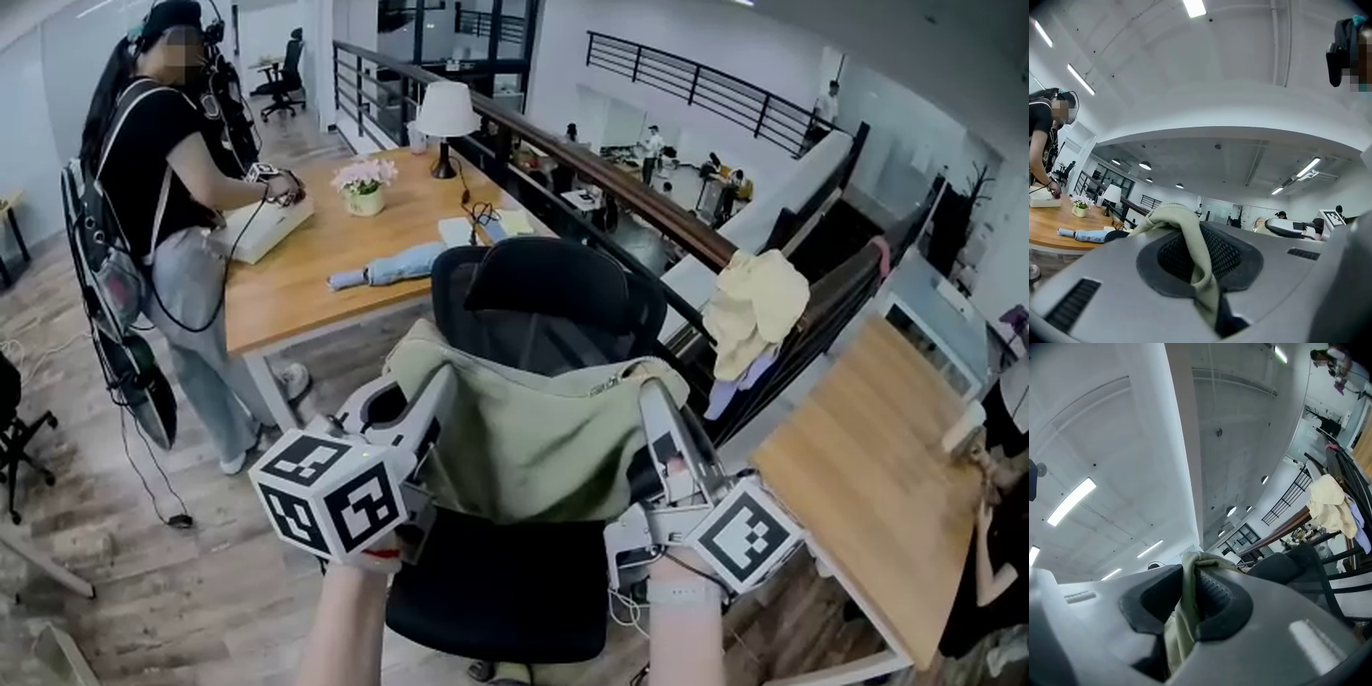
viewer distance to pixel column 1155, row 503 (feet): 10.3
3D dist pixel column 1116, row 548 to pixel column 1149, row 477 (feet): 10.8
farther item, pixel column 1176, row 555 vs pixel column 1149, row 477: pixel column 1176, row 555
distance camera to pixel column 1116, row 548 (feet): 10.6
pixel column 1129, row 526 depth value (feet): 10.0
